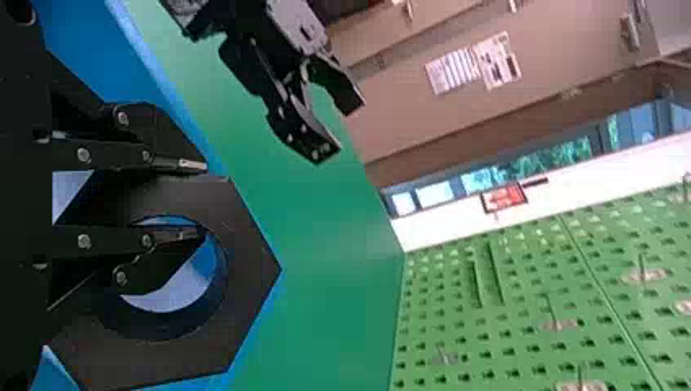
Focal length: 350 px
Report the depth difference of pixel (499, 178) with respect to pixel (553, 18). Behind pixel (553, 18), at a greater camera distance, sits pixel (499, 178), by 4.0 ft.
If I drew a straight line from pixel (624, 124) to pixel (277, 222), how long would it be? Taking depth into account, pixel (624, 124) and pixel (277, 222) are 11.2 ft apart.
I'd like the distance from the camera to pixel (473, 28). Pixel (473, 28) has a depth from the camera of 7.3 ft.
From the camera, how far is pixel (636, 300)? The depth of pixel (636, 300) is 2.4 ft.
